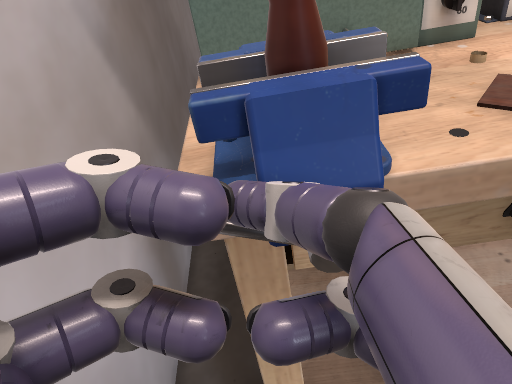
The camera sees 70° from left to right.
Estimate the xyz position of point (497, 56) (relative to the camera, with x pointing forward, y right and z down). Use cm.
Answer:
(52.4, 34.7, -19.5)

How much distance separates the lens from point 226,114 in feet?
0.71

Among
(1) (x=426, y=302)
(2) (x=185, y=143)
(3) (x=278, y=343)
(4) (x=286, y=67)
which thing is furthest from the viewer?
(2) (x=185, y=143)

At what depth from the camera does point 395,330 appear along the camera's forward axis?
0.07 meters

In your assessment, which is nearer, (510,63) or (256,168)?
(256,168)

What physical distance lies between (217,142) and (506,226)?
0.38 metres

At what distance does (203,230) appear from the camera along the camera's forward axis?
0.12m

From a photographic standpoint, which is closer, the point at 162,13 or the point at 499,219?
the point at 499,219

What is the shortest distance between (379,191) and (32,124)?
65.8cm

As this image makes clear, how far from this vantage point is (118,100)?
1009 millimetres

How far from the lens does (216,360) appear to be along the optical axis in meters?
1.16

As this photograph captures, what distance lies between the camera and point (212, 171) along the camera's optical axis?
1.271 feet

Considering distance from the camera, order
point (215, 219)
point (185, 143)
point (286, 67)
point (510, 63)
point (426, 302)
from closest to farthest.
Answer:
point (426, 302)
point (215, 219)
point (286, 67)
point (185, 143)
point (510, 63)

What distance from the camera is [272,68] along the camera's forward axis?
23.8cm

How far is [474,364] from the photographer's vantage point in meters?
0.06

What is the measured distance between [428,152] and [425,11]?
1.116ft

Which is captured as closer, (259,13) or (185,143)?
(185,143)

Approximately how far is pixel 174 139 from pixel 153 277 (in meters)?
0.70

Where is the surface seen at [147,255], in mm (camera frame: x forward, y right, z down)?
(1048, -312, 182)

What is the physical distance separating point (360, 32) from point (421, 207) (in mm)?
181

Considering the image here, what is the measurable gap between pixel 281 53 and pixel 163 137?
4.081 feet

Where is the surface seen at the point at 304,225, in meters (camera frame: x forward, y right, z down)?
(0.134, 0.018, 0.012)

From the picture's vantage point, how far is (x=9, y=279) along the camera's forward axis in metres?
0.51
